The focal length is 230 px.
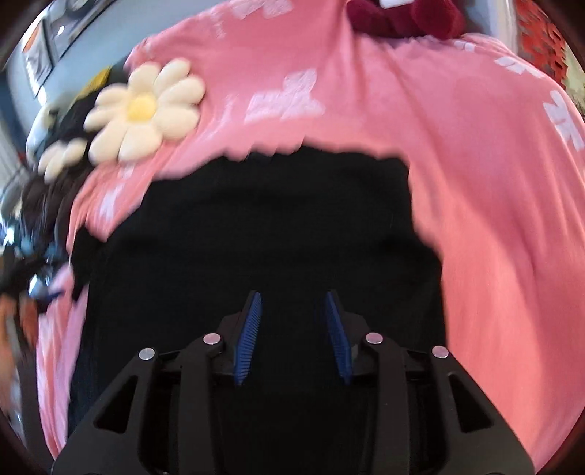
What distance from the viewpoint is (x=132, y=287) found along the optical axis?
0.648 feet

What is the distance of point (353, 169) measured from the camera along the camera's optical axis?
246mm

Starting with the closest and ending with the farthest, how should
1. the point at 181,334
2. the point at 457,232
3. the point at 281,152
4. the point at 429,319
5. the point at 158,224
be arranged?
the point at 429,319 < the point at 181,334 < the point at 457,232 < the point at 158,224 < the point at 281,152

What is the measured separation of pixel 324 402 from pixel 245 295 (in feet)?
0.334

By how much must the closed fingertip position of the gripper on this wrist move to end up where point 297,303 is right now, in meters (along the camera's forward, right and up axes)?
(0.033, 0.003, -0.012)

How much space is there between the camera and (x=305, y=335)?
0.482 feet

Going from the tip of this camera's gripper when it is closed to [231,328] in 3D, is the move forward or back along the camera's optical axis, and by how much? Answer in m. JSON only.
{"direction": "back", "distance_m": 0.046}

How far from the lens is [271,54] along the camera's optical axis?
577mm

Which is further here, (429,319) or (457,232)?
(457,232)

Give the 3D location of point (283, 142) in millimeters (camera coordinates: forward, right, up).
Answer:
(364, -14, 164)

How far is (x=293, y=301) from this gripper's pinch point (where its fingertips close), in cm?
3.7

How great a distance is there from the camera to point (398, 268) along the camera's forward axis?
16.1 centimetres

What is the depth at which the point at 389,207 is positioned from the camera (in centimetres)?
20.4

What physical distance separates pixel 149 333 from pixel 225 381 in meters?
0.152

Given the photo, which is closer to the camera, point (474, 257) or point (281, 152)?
point (474, 257)

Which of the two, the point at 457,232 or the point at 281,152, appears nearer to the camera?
the point at 457,232

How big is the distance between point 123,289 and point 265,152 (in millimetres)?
262

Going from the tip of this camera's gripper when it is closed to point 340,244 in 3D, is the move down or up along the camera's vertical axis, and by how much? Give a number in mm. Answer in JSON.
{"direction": "up", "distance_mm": 31}

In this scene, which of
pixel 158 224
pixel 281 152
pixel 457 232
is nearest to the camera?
pixel 457 232

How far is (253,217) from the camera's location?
0.224 meters

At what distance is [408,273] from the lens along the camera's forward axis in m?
0.157

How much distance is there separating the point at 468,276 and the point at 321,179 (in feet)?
0.610

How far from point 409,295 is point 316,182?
0.152 meters

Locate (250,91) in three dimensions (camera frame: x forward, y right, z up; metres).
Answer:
(0.615, -0.135, 0.475)

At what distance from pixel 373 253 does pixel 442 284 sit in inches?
2.87

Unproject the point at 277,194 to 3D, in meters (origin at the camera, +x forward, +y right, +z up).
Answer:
(0.239, -0.015, 0.047)

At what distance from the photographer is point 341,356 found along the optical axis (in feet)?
0.251
